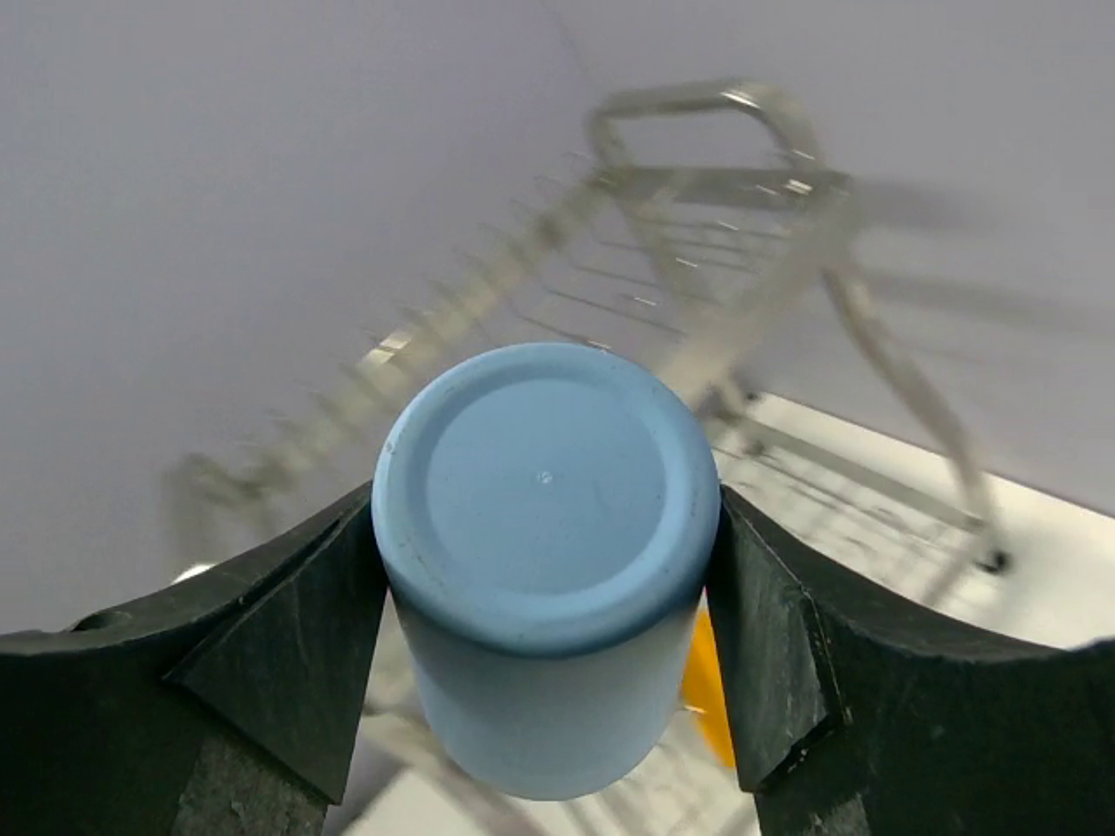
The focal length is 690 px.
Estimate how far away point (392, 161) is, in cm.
56.0
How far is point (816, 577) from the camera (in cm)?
9.2
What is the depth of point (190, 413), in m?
0.533
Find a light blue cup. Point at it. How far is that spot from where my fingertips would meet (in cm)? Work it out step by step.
Where the fingertips would meet: pixel (547, 500), depth ≈ 14.9 cm
Light blue cup: pixel (547, 488), depth ≈ 11.8 cm
Forward = object depth − fingertip depth = 11.8 − 14.9 = -3.1 cm
Right of the fingertips ≈ 0.1 cm
Down from the fingertips ≈ -0.6 cm
Straight-line distance = √(forward² + right² + down²) = √((-3.1)² + 0.1² + (-0.6)²) = 3.2 cm
